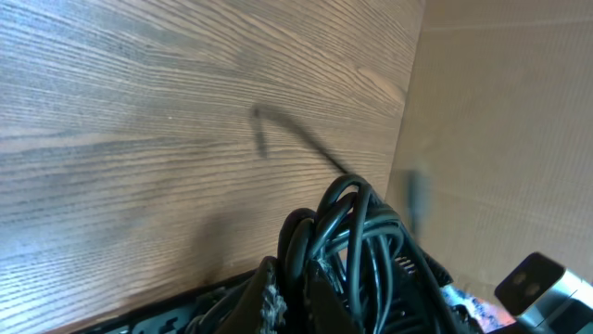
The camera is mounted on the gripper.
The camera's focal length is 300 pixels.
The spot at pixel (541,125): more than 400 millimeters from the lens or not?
yes

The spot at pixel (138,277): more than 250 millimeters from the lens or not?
yes

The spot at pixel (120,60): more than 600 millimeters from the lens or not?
no

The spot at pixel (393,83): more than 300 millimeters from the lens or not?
yes

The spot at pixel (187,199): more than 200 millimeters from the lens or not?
yes

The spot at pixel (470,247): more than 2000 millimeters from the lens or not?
no

